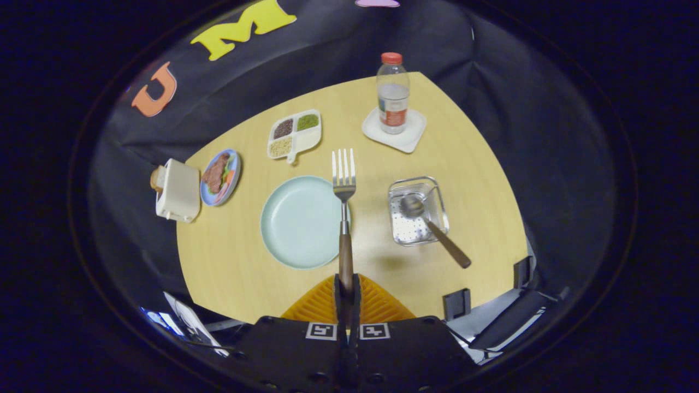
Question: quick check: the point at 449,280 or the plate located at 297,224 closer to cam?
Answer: point at 449,280

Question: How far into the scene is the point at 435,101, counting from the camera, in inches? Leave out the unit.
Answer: 15.4

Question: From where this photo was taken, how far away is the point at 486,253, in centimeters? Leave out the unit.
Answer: 25.8

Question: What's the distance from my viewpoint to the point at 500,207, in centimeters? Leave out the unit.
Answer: 28.1

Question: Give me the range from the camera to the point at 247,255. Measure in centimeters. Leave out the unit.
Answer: 34.8

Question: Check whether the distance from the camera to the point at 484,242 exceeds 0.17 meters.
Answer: yes

